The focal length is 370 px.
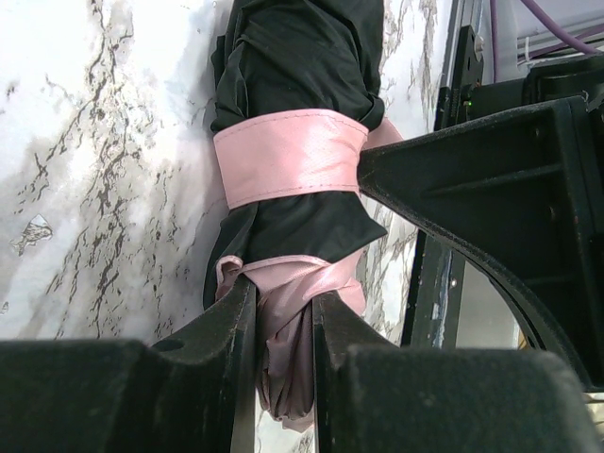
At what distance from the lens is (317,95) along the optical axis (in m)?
0.131

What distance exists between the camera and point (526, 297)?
0.127 meters

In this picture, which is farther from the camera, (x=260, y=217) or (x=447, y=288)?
(x=447, y=288)

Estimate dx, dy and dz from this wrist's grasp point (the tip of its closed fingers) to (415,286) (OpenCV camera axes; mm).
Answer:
(108, 32, 187)

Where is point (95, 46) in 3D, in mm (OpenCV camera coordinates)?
(-67, -59, 117)

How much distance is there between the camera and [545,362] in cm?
3.4

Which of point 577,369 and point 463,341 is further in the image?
point 463,341

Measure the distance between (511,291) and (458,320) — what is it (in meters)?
0.313

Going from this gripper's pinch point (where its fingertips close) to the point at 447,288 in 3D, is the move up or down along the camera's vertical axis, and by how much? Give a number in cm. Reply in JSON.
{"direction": "down", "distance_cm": 4.2}

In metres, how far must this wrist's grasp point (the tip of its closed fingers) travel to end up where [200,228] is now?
0.041

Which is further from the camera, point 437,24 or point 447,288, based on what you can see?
point 447,288

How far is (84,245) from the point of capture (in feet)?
0.384

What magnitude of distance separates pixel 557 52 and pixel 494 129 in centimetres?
60.7

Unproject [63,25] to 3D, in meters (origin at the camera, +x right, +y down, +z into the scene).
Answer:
(-0.072, -0.062, 0.110)

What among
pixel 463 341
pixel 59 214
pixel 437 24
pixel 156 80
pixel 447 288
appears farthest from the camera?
pixel 463 341

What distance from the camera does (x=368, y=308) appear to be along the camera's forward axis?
26.5cm

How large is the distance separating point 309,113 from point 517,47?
2.155ft

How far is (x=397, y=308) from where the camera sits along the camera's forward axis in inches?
11.89

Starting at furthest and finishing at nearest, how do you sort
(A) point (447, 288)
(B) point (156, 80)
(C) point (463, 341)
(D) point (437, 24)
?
(C) point (463, 341) > (A) point (447, 288) > (D) point (437, 24) > (B) point (156, 80)

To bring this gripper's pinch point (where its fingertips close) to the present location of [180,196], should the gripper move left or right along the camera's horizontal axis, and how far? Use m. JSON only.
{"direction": "left", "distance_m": 0.042}

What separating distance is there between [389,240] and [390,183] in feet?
0.457

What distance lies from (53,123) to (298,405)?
0.386 ft

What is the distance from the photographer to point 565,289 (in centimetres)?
12.5

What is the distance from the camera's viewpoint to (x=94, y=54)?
0.384 feet

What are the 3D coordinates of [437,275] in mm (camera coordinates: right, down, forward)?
(134, 44, 371)

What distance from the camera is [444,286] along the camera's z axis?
386 millimetres

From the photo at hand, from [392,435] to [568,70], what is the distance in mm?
390
